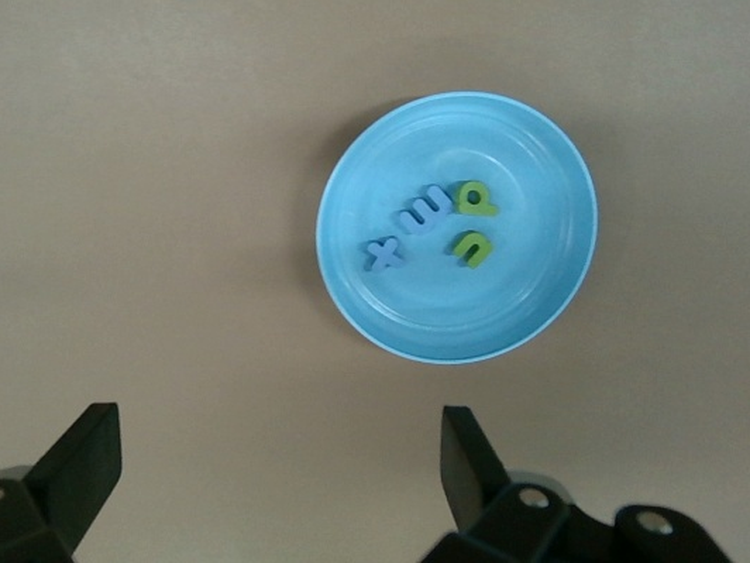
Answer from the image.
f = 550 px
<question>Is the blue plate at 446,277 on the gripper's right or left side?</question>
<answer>right</answer>
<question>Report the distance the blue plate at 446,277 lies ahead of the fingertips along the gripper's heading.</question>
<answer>approximately 10.0 in</answer>
